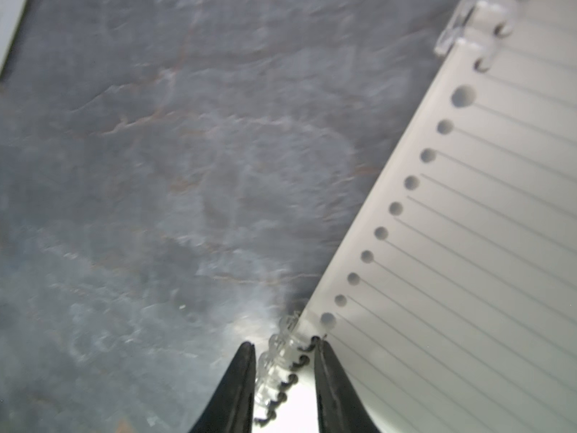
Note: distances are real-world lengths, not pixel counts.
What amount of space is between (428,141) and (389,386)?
8.3cm

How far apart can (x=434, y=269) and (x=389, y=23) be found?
3.27 inches

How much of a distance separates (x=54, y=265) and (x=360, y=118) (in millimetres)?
219

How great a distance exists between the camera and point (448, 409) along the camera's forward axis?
0.084 m

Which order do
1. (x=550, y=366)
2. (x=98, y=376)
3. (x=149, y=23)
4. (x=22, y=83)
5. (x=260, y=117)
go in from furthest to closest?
(x=22, y=83), (x=98, y=376), (x=149, y=23), (x=260, y=117), (x=550, y=366)

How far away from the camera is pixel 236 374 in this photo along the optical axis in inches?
2.96

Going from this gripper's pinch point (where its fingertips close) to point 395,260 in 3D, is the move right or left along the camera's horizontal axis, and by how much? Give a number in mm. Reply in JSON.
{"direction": "right", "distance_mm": 40}

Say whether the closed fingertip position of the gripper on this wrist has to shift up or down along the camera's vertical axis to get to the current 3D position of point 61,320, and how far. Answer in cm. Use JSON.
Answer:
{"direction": "down", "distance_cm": 1.8}

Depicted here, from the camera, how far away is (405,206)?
0.086m

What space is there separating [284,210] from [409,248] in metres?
0.050

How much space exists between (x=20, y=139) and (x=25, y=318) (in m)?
0.129

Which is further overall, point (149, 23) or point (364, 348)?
point (149, 23)

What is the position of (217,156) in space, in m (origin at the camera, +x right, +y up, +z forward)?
(-0.034, 0.027, 0.117)

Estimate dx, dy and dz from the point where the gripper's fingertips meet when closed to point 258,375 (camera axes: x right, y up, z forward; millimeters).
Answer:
(-13, -18, 16)

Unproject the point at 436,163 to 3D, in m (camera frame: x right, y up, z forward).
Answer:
(0.050, 0.017, 0.082)

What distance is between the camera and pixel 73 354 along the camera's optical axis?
6.50 inches

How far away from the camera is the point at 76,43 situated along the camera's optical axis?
152mm

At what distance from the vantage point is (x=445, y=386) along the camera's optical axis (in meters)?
0.083

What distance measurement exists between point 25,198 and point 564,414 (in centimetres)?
30.9

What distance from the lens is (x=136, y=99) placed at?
135 mm

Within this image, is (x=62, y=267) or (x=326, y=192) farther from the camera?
(x=62, y=267)

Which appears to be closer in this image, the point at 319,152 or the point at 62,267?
the point at 319,152

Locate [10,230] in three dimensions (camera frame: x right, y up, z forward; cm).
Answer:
(-22.3, -1.0, 19.0)

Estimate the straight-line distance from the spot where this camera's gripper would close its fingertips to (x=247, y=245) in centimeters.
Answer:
4.5

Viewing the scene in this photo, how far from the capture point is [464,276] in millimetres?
80

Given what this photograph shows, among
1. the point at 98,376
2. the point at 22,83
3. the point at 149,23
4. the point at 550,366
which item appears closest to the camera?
the point at 550,366

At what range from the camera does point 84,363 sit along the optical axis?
161mm
